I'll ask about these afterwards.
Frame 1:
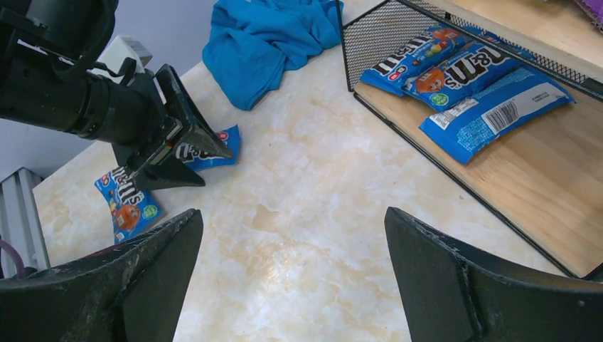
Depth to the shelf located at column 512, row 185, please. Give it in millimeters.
Approx. 273 millimeters.
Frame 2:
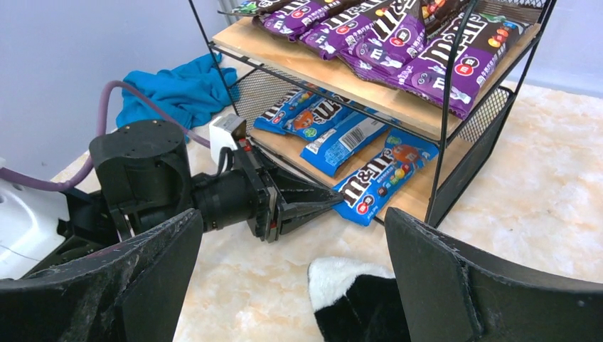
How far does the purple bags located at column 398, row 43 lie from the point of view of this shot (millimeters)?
Approx. 243 millimeters.
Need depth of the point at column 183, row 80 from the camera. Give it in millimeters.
Approx. 522 millimeters.
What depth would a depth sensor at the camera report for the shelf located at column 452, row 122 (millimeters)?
Approx. 204 millimeters.
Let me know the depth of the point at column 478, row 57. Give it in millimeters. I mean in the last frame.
Approx. 215 millimeters.
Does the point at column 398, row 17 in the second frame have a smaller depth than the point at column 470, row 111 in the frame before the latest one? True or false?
True.
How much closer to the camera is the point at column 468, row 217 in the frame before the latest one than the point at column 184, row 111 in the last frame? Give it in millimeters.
227 millimeters.
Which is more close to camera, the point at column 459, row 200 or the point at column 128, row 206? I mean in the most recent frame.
The point at column 128, row 206.
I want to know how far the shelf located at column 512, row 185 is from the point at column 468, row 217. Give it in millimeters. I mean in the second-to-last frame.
Approx. 46 millimeters.
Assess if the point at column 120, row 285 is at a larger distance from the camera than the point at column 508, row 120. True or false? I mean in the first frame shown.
False.
